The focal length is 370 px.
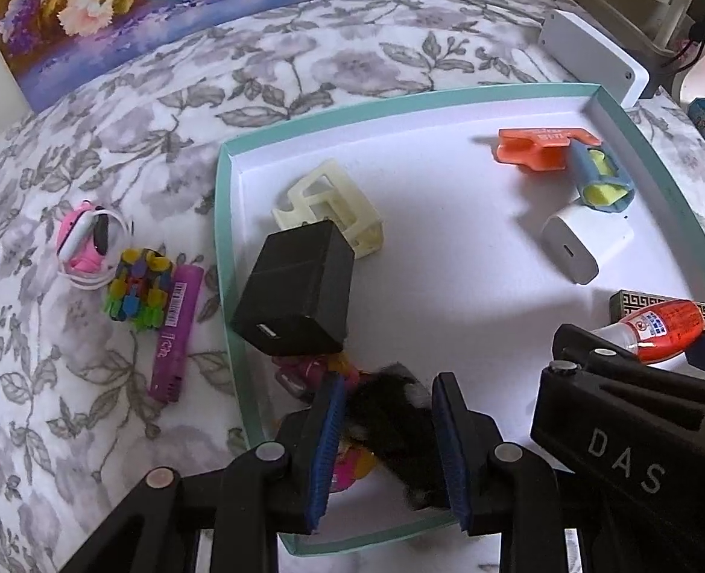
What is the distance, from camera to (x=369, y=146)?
235 millimetres

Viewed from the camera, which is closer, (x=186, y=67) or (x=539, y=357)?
(x=539, y=357)

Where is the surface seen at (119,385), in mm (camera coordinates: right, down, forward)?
(-146, 61, 192)

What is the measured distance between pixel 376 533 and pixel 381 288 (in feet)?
0.408

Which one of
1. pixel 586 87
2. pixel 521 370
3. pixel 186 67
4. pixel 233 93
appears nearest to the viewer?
pixel 521 370

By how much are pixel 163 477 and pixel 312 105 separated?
265mm

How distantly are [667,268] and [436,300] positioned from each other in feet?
0.558

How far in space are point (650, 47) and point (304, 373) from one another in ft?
1.810

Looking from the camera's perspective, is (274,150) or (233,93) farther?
(233,93)

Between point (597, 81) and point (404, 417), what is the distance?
32.3 cm

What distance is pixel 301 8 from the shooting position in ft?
1.087

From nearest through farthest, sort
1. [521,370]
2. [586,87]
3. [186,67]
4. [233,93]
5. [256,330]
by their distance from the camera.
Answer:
1. [256,330]
2. [521,370]
3. [586,87]
4. [233,93]
5. [186,67]

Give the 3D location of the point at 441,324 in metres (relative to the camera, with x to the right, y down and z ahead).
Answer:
(0.046, 0.020, 0.187)

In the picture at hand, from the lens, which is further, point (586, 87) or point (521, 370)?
point (586, 87)

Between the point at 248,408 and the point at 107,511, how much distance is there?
0.137 meters

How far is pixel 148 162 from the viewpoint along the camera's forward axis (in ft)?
0.831

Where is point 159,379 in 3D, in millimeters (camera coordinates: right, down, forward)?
(-108, 51, 182)

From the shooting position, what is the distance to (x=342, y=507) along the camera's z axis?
15.8cm

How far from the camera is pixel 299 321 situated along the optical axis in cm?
14.0

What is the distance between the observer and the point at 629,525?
4.5 cm

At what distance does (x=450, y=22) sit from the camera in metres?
0.298

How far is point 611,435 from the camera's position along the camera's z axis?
2.22 inches

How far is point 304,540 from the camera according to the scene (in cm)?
14.7
